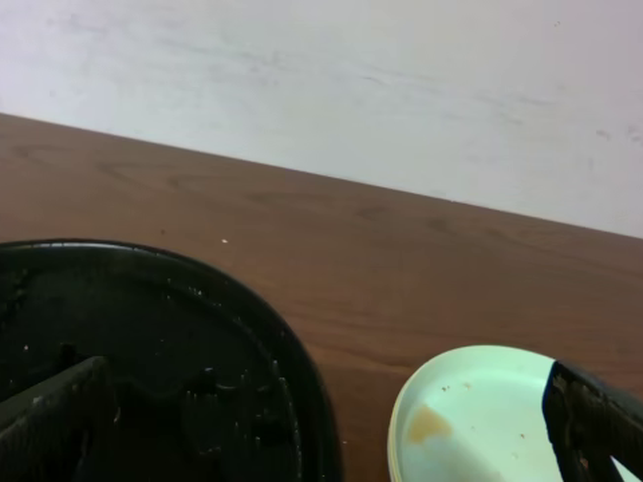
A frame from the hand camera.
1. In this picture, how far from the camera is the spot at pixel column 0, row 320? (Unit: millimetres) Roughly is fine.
304 millimeters
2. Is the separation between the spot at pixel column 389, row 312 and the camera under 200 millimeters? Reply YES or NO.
NO
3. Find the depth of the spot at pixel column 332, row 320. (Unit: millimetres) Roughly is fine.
365 millimeters
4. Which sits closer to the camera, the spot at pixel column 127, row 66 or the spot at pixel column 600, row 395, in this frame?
the spot at pixel column 600, row 395
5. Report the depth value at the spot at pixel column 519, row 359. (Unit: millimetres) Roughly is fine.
321 millimeters
